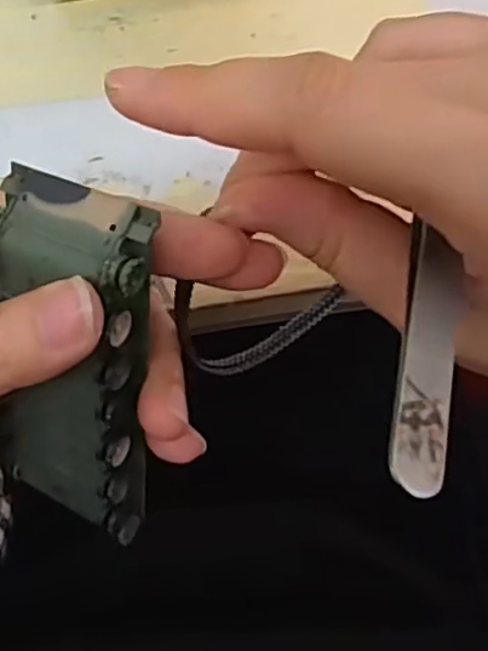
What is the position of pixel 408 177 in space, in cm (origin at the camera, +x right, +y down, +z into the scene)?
(2.8, -2.6, 12.5)

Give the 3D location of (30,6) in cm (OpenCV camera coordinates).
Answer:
(-8.2, -12.3, 25.6)

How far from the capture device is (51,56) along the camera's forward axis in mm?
258

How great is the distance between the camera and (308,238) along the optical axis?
0.16 m

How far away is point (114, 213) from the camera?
0.15 m

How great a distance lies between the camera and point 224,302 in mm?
273

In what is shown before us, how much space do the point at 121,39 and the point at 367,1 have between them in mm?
95

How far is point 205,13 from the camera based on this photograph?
264mm

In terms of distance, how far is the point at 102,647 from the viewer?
1.154 ft

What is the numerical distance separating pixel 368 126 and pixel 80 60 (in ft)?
0.57

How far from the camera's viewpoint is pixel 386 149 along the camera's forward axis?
4.86 inches

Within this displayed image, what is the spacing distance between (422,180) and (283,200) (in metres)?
0.04

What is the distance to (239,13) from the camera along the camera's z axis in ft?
0.87

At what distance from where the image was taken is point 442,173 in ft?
0.41

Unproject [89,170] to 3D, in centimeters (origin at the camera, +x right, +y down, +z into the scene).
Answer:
(-5.9, -6.0, 26.3)
